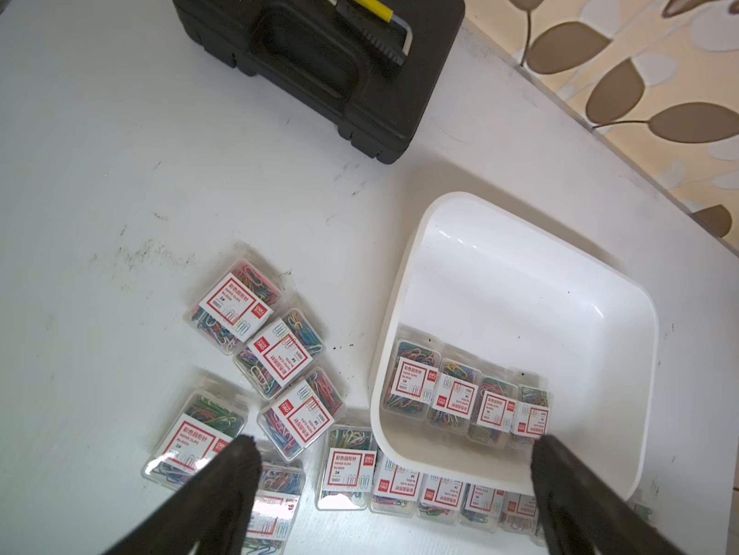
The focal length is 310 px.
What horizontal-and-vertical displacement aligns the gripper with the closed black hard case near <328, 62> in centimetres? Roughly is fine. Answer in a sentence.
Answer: The gripper is lined up with the closed black hard case near <328, 62> once it moves 7 cm to the left and 13 cm up.
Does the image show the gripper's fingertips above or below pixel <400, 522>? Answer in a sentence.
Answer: The gripper's fingertips appear above pixel <400, 522> in the image.
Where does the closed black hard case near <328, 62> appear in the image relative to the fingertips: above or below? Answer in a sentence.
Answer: In the image, the closed black hard case near <328, 62> is above the fingertips.
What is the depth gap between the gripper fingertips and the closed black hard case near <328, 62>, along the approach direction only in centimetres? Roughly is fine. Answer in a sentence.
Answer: In the gripper's forward direction, the gap from the tips to the closed black hard case near <328, 62> measures 29 cm.
